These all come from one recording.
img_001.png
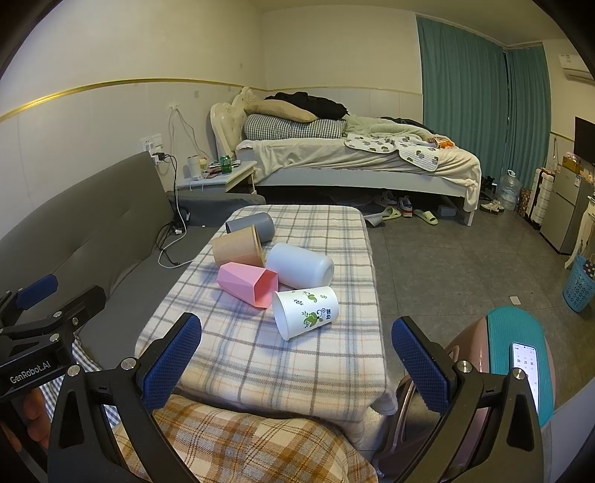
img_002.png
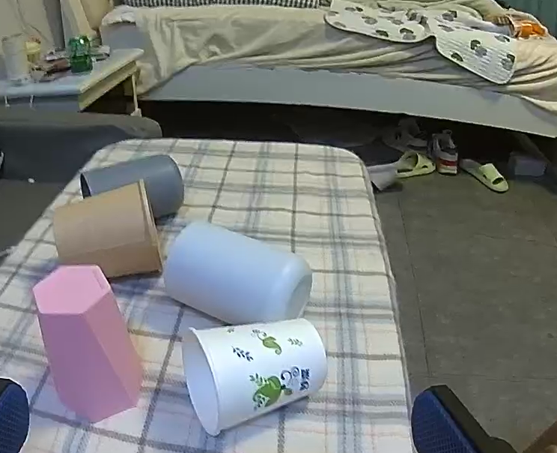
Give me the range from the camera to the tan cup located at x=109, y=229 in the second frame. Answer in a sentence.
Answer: The scene depth at the tan cup located at x=109, y=229 in the second frame is 0.378 m.
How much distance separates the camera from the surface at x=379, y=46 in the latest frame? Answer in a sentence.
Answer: The camera sees the surface at x=379, y=46 in the latest frame at a depth of 1.534 m.
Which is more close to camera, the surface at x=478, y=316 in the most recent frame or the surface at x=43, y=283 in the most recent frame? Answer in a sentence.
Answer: Comparing how far the surface at x=478, y=316 in the most recent frame and the surface at x=43, y=283 in the most recent frame are from the camera, the nearer is the surface at x=43, y=283 in the most recent frame.
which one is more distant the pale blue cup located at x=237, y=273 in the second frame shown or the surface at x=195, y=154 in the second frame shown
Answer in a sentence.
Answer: Of the pale blue cup located at x=237, y=273 in the second frame shown and the surface at x=195, y=154 in the second frame shown, the one farther from the camera is the surface at x=195, y=154 in the second frame shown.
